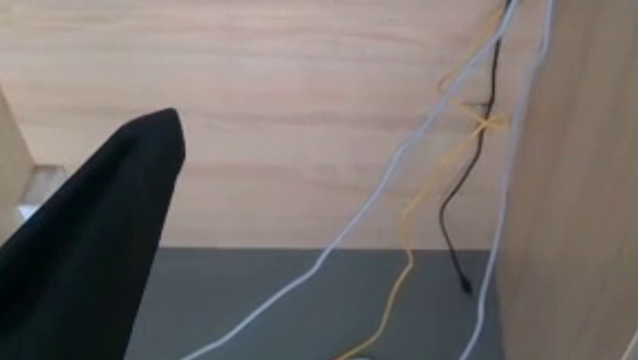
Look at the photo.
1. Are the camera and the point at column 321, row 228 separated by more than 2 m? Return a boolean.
false
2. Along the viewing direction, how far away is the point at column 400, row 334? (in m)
1.152
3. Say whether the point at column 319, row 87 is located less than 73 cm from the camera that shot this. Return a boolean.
false
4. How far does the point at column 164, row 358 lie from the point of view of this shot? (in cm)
116.0
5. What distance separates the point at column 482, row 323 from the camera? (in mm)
1153
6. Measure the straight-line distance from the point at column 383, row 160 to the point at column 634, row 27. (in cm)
54.0
